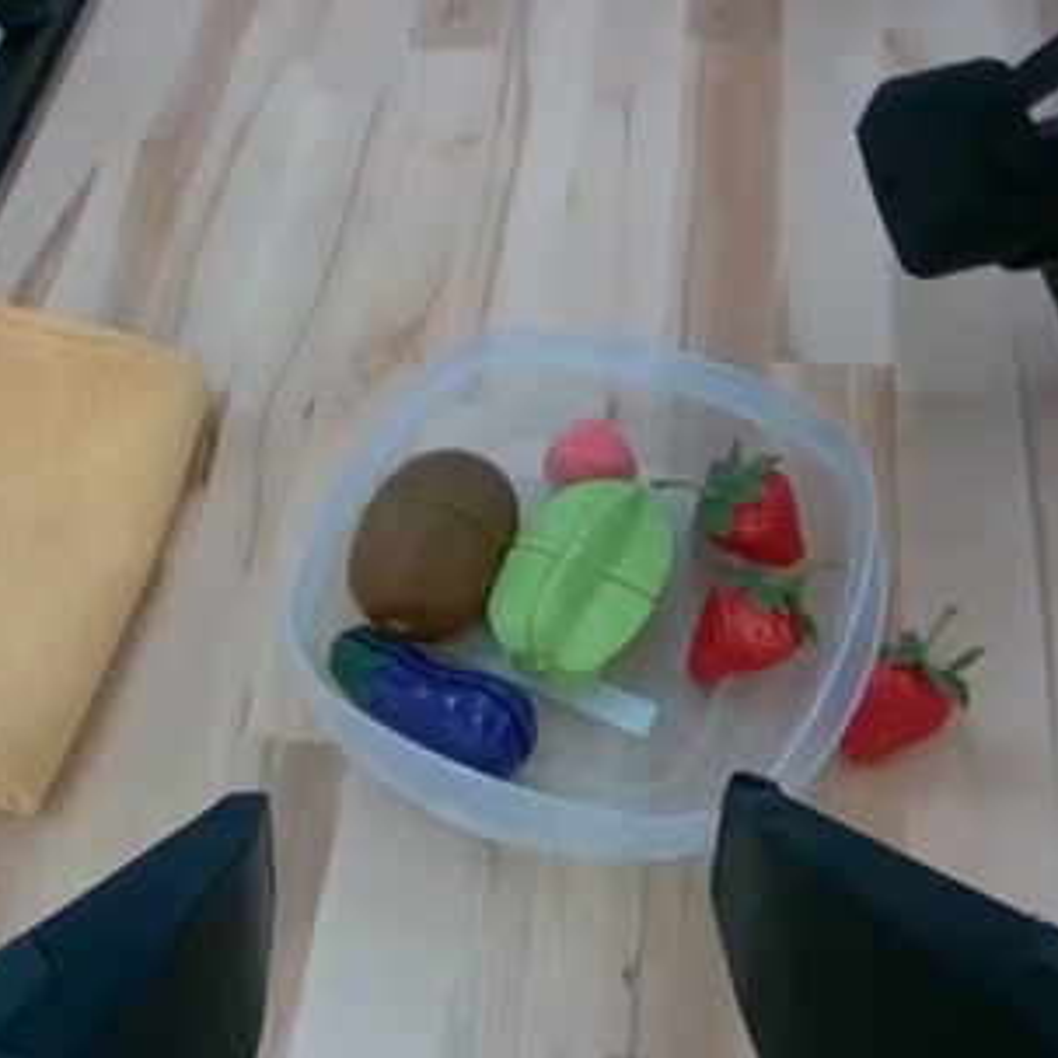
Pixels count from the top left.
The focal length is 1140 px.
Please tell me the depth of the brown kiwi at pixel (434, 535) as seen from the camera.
35.2 cm
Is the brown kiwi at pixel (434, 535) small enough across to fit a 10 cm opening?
yes
